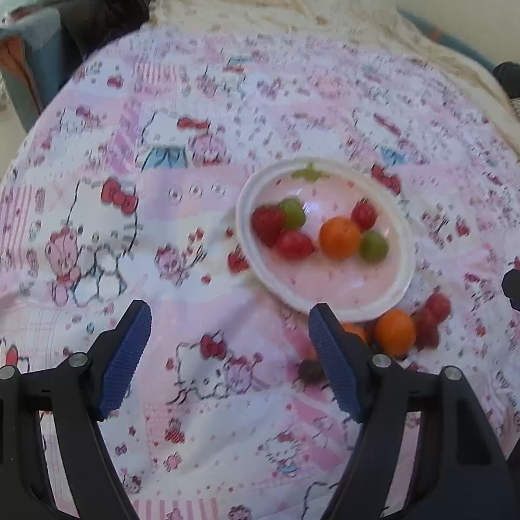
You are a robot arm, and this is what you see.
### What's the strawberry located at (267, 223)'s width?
3.3 cm

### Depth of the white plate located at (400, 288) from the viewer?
21.9 cm

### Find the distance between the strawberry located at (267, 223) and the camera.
24.6 cm

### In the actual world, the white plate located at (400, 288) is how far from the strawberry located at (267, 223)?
14.7 cm

